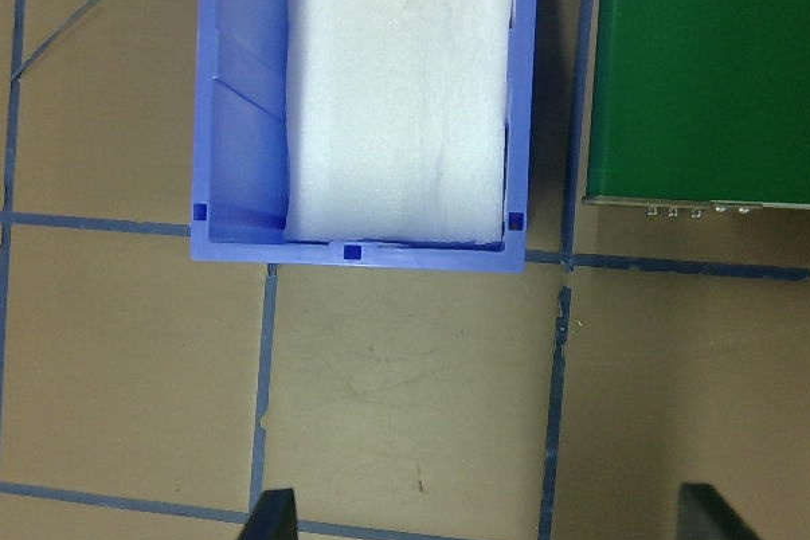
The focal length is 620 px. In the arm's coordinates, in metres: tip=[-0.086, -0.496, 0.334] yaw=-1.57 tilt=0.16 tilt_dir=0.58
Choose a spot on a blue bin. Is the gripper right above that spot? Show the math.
Blue bin: at (239, 194)
Going straight down, the gripper lands at: (490, 356)
Offset right in the picture ≈ -0.162 m
Offset up in the picture ≈ 0.122 m
Picture right, in the arm's axes = (cos(yaw), sin(yaw)) = (cos(-1.57), sin(-1.57)) = (0.001, -1.000)
Picture up, in the arm's axes = (-sin(yaw), cos(yaw)) = (1.000, 0.001)
Move = offset right · picture right + offset up · picture up = -0.162 · (0.001, -1.000) + 0.122 · (1.000, 0.001) = (0.122, 0.162) m
Target = tip + move = (-0.086, -0.496) + (0.122, 0.162) = (0.036, -0.334) m
Distance to move = √(0.122² + 0.162²) = 0.203 m
Lined up (within 0.02 m)? 0.203 ≥ 0.02, so no
